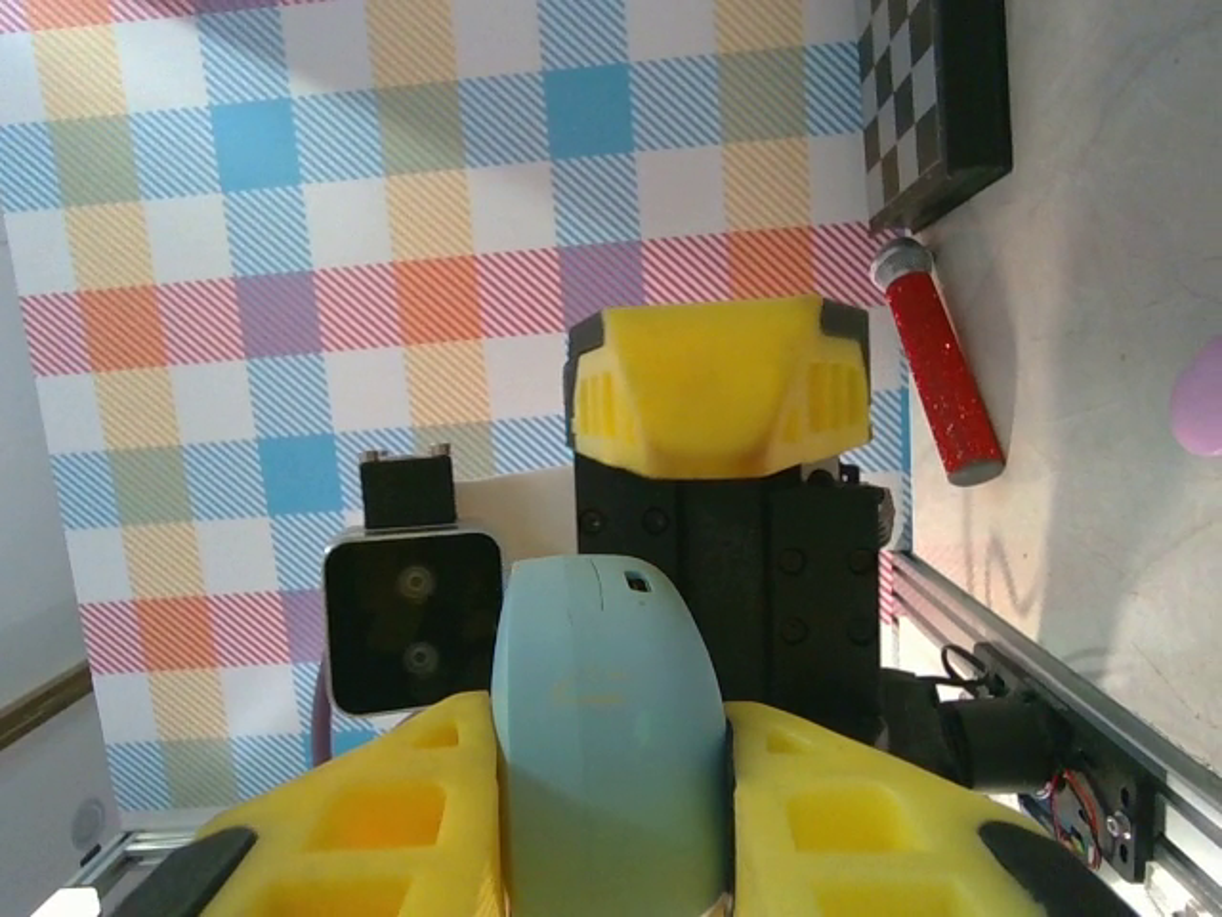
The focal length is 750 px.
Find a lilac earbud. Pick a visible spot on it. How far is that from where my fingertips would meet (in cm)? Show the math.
Where the fingertips would meet: at (614, 744), depth ≈ 9.3 cm
Lilac earbud: at (1198, 386), depth ≈ 32.0 cm
Ahead = object depth - fingertip depth = 32.0 - 9.3 = 22.7 cm
Right of the fingertips ≈ 25.5 cm
Down from the fingertips ≈ -6.7 cm
Total distance = √(ahead² + right² + down²) = √(22.7² + 25.5² + (-6.7)²) = 34.8 cm
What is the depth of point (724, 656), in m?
0.169
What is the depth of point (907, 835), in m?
0.067
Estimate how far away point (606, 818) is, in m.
0.076
